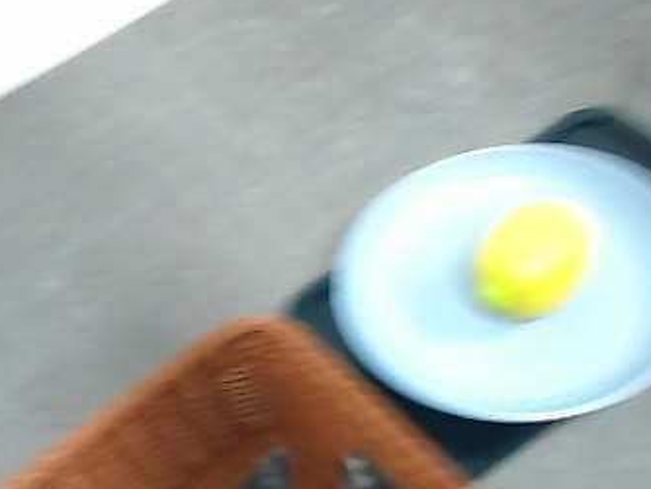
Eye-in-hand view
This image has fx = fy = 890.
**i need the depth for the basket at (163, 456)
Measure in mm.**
470 millimeters from the camera.

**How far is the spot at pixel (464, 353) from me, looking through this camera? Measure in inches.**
Its depth is about 19.8 inches.

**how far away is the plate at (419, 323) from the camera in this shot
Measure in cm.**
It's 52.2 centimeters away.

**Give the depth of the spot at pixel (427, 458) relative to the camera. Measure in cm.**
About 40.3 centimeters.

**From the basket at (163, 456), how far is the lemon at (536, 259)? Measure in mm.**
Around 227 millimeters, point to point.

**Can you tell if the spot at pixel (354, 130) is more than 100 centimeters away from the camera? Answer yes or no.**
No

